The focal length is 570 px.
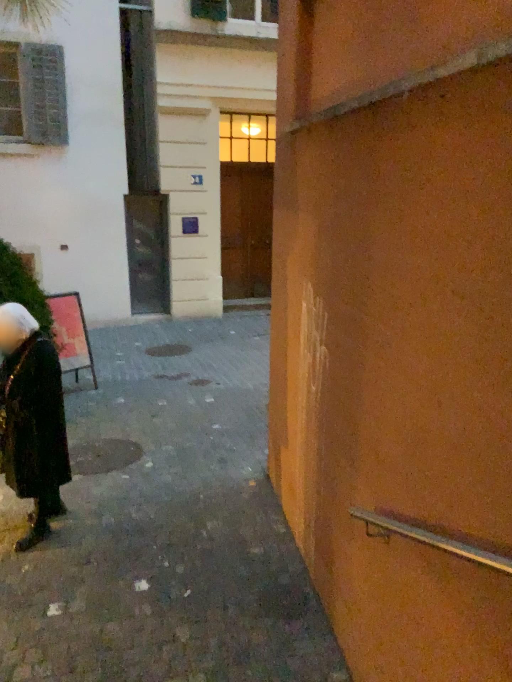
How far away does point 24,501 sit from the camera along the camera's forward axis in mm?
3895

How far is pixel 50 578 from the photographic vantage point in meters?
3.22

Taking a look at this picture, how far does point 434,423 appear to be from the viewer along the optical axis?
5.71 feet

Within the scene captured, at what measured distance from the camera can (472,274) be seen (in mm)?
1520

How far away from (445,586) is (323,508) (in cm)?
129

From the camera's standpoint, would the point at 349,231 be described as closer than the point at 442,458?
No

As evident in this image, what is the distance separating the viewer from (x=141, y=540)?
3566 millimetres

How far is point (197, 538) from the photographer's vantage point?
3602 millimetres

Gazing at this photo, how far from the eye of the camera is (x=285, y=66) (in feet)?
11.7

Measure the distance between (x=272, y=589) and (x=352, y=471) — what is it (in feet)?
3.63

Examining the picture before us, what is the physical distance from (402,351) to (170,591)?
204cm

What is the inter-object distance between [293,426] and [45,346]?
5.28 feet

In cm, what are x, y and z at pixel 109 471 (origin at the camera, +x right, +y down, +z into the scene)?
(-113, 108, 443)

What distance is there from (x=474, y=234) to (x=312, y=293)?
1507 millimetres

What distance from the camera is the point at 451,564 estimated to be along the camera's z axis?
65.4 inches

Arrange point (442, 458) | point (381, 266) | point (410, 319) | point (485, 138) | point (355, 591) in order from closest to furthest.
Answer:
point (485, 138) → point (442, 458) → point (410, 319) → point (381, 266) → point (355, 591)

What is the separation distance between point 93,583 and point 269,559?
1016 millimetres

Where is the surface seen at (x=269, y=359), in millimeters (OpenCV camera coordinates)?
(102, 186, 4035)

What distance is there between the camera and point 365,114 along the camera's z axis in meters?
2.19

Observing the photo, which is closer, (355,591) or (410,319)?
(410,319)

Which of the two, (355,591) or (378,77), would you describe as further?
(355,591)

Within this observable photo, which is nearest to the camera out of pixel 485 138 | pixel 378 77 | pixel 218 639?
pixel 485 138

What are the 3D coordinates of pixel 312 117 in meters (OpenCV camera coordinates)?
(0.29, -1.10, 2.88)
